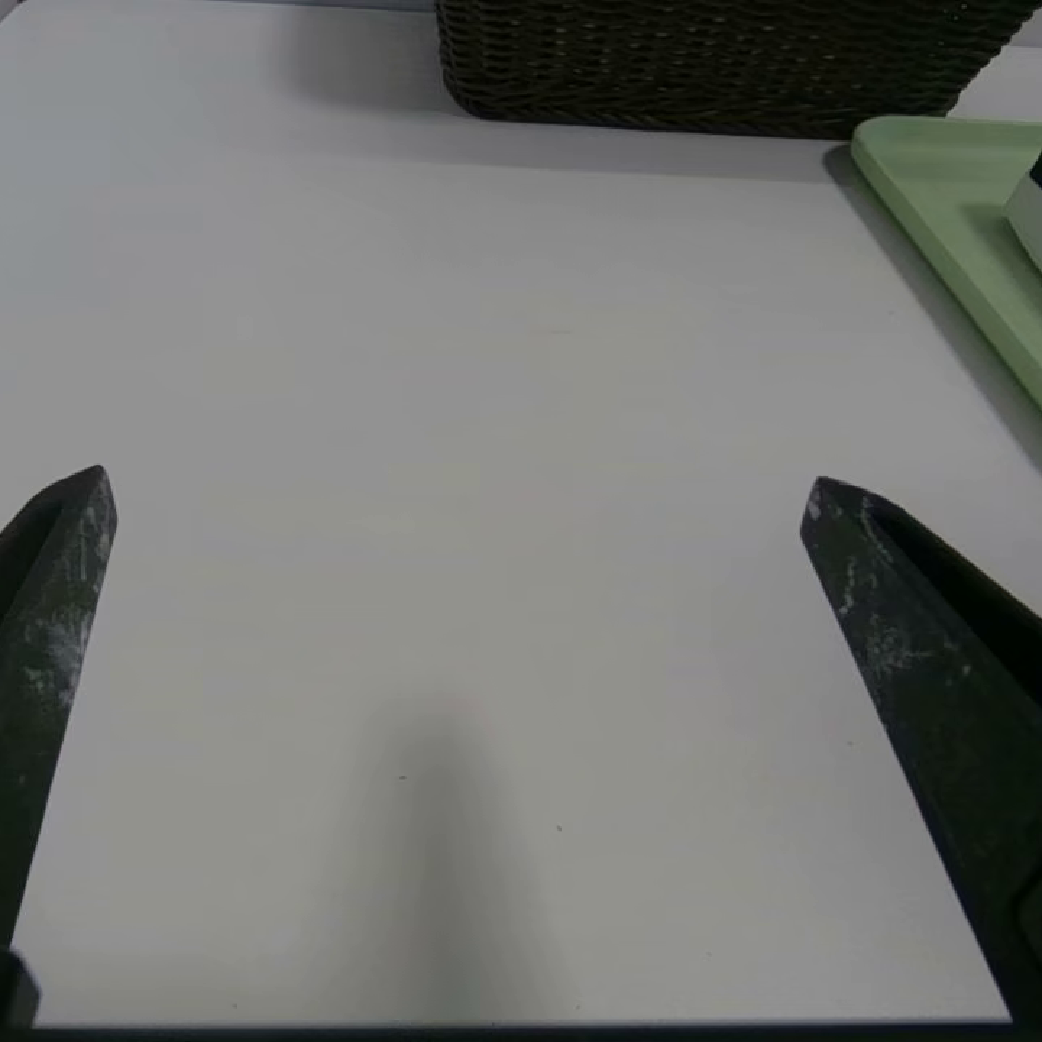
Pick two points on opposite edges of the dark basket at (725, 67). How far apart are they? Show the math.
True span ≈ 23.4 cm
Edge pixels: (445, 69), (979, 69)
Apparent span = 979 - 445 = 534 px
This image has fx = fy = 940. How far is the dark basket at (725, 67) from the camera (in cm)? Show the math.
Distance = focal length × true span / apparent span = 940 × 23.4 / 534 = 41.2 cm
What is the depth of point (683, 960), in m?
0.168
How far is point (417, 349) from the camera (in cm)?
30.1
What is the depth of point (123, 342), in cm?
29.8
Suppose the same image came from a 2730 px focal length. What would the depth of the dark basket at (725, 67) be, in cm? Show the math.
Distance = focal length × true span / apparent span = 2730 × 23.4 / 534 = 119.6 cm
